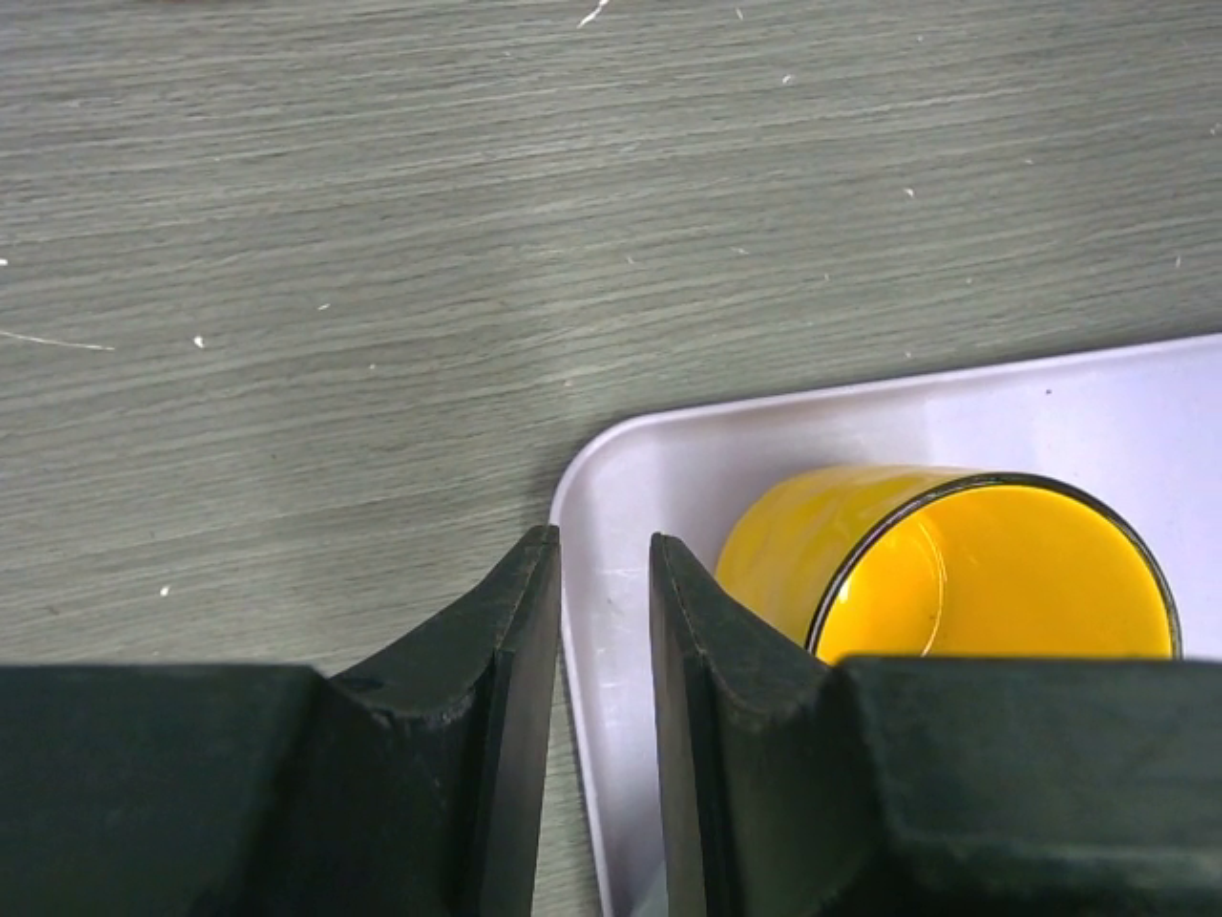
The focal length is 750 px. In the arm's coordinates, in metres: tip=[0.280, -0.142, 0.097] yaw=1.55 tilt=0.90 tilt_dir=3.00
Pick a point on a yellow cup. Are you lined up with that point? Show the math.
Yellow cup: at (955, 575)
Spot straight below the gripper: (563, 521)
Offset right in the image ~ 0.119 m
Offset up in the image ~ -0.016 m
Image right, in the arm's axes = (cos(yaw), sin(yaw)) = (cos(1.55), sin(1.55)) = (0.021, 1.000)
Image up, in the arm's axes = (-sin(yaw), cos(yaw)) = (-1.000, 0.021)
Move = offset right * image right + offset up * image up = 0.119 * (0.021, 1.000) + (-0.016) * (-1.000, 0.021) = (0.018, 0.119) m
Target = tip + move = (0.280, -0.142) + (0.018, 0.119) = (0.298, -0.023) m
Distance to move = sqrt(0.018**2 + 0.119**2) = 0.120 m
Lined up (within 0.02 m)? 0.120 >= 0.02, so no
